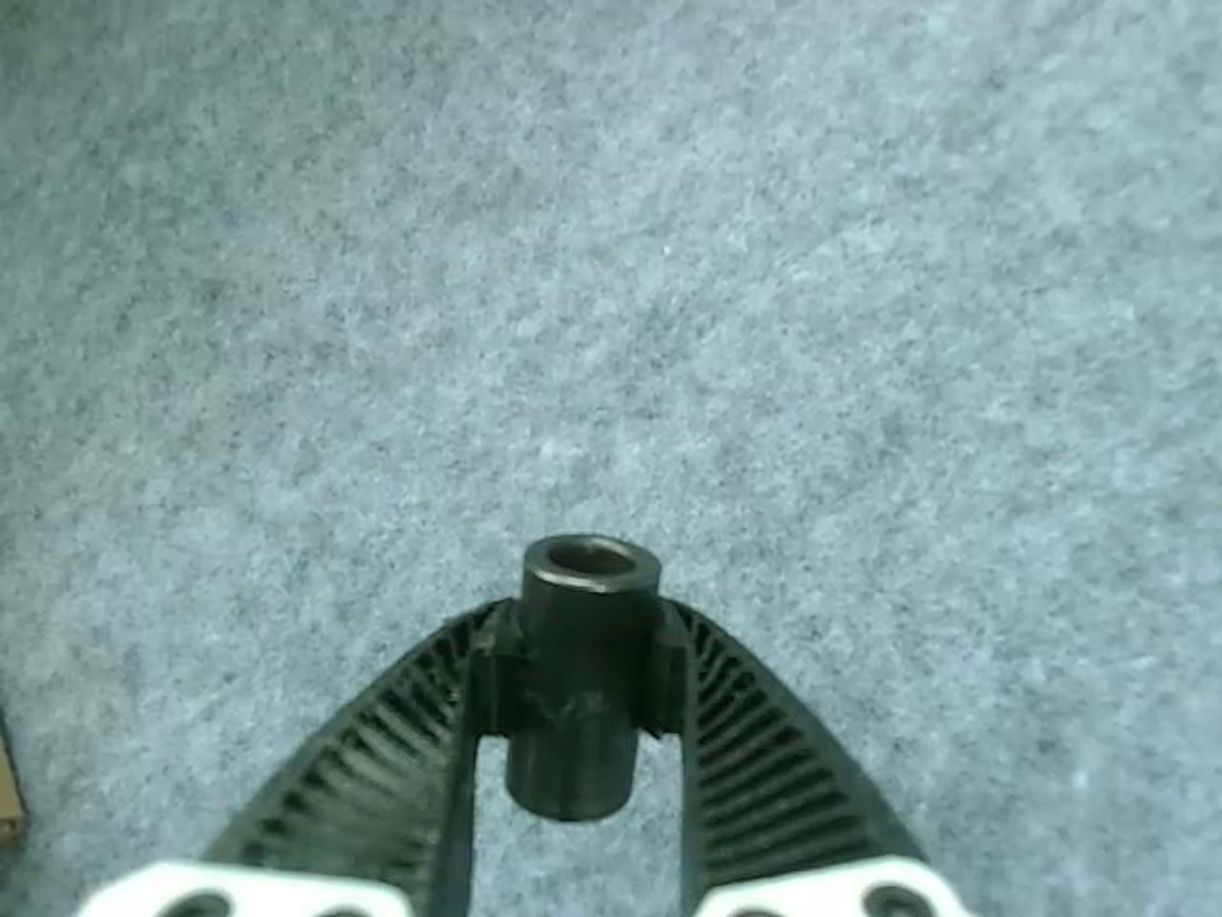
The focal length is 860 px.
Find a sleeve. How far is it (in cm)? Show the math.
Position in the image: (573, 726)
Endpoints: (584, 535), (584, 820)
Size in pixels = 820 - 535 = 285 px
Actual size ≈ 3.8 cm
Distance from the camera = focal length × actual size / size in pixels = 860 × 3.8 / 285 = 11.5 cm
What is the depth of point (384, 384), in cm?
19.3
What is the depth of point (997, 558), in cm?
14.4
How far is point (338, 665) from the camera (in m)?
0.18
